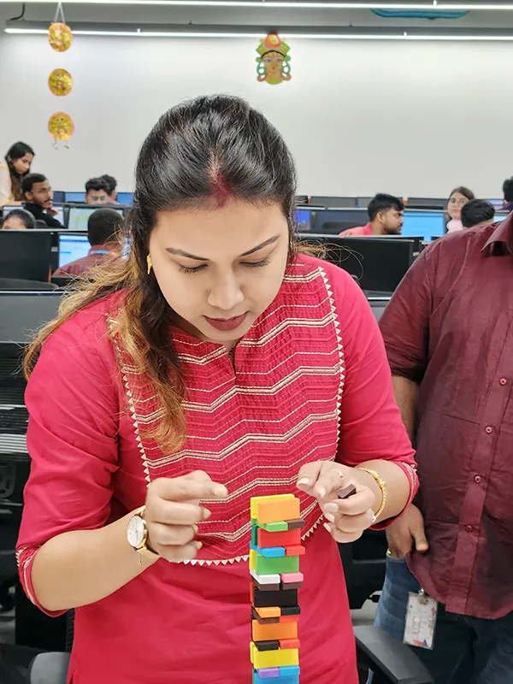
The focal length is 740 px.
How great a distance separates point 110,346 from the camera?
0.99m

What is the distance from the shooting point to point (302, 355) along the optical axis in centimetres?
106

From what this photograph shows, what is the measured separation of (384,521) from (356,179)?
9.77m

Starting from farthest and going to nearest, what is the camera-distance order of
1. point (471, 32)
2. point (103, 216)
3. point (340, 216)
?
point (471, 32) > point (340, 216) > point (103, 216)

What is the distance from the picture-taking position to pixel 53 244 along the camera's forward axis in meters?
4.57

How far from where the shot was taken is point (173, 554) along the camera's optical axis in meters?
0.82

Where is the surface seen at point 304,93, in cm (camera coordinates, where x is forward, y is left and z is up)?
(1023, -67, 344)

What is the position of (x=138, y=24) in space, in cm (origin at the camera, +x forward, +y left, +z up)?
(986, 158, 424)

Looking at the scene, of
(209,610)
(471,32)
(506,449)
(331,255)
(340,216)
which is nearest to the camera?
(209,610)

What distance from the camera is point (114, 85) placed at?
10.3 meters

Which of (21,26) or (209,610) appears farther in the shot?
(21,26)

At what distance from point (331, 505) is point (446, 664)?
2.55 feet

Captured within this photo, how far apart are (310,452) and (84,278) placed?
1.46ft

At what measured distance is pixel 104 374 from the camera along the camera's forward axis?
972 millimetres

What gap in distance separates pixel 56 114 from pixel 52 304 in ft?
29.9

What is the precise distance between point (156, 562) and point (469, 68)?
33.9 feet

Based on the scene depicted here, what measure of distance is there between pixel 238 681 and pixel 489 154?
33.5 feet

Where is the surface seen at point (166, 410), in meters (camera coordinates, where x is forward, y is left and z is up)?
(0.98, 0.12, -0.09)

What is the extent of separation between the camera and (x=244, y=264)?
0.89 meters

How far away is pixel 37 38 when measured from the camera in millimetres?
10234

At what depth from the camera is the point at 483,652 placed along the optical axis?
1.37 meters

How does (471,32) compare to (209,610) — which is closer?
(209,610)
